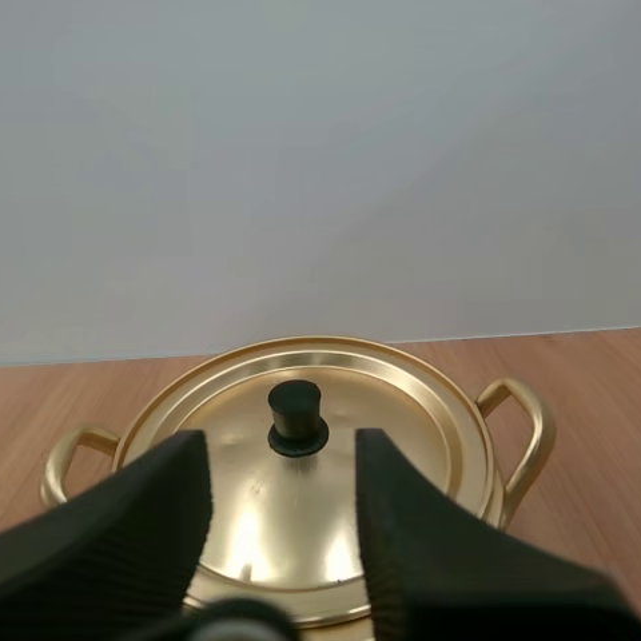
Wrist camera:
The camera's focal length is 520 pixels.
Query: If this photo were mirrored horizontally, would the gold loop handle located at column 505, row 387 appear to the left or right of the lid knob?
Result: left
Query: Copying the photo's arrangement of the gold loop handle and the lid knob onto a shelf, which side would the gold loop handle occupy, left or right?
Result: right
